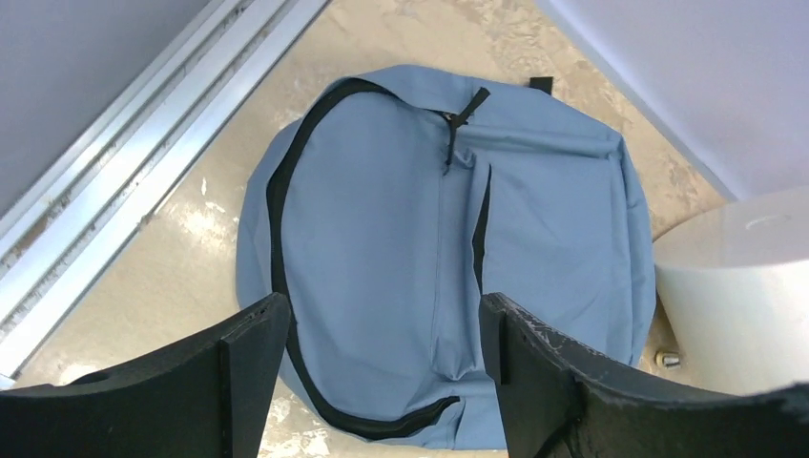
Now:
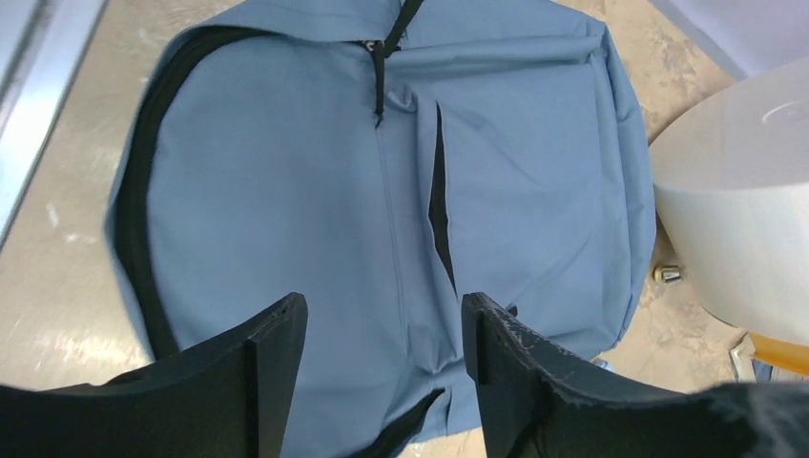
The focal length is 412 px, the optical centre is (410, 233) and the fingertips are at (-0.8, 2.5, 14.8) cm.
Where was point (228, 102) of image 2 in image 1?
[353, 128]
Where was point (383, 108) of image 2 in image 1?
[451, 161]
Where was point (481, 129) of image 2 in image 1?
[520, 190]
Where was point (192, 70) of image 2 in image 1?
[338, 102]
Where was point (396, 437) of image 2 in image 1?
[414, 424]
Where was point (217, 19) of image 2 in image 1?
[358, 76]
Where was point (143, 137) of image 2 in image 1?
[301, 136]
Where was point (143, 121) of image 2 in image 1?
[303, 126]
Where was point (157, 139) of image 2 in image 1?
[308, 140]
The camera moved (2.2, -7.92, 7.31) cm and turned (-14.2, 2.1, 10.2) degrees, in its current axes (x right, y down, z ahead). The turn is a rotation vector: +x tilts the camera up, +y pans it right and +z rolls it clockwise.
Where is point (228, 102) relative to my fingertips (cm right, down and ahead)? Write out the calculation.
Same point in image 1: (353, 128)
Lens distortion: small
Without the rotation = (353, 128) rotated by (14.2, -2.1, -10.2) degrees = (302, 24)
Disparity in y = 24 − 102 = -78 px
Pixels from centre = 24 − 233 = -209 px
Depth = (focal length × move down − pixels from centre × move ahead) / disparity = (412 × (-7.92) − (-209) × 7.31) / (-78) = (-3263.04 − (-1527.79)) / (-78) = -1735.25 / (-78) = 22.2 cm
Right of the camera = (x − centre x) × depth / focal length = (228 − 410) × 22.2 / 412 = -9.8 cm
Down from the camera = (y − centre y) × depth / focal length = (102 − 233) × 22.2 / 412 = -7.1 cm
From the fingertips = (right, down, depth) − fingertips = (-9.8, -7.1, 22.2) − (-0.8, 2.5, 14.8) = (-9.0, -9.6, 7.4) cm
Would closing now pinch that exact spot? no
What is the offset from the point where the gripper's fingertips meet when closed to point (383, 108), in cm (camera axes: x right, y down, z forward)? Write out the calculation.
Same point in image 1: (451, 161)
Lens distortion: small
Without the rotation = (451, 161) rotated by (14.2, -2.1, -10.2) degrees = (414, 44)
Disparity in y = 44 − 108 = -64 px
Pixels from centre = 44 − 233 = -189 px
Depth = (focal length × move down − pixels from centre × move ahead) / disparity = (412 × (-7.92) − (-189) × 7.31) / (-64) = (-3263.04 − (-1381.59)) / (-64) = -1881.45 / (-64) = 29.4 cm
Right of the camera = (x − centre x) × depth / focal length = (383 − 410) × 29.4 / 412 = -1.9 cm
Down from the camera = (y − centre y) × depth / focal length = (108 − 233) × 29.4 / 412 = -8.9 cm
From the fingertips = (right, down, depth) − fingertips = (-1.9, -8.9, 29.4) − (-0.8, 2.5, 14.8) = (-1.1, -11.4, 14.6) cm
Would closing now pinch that exact spot? no
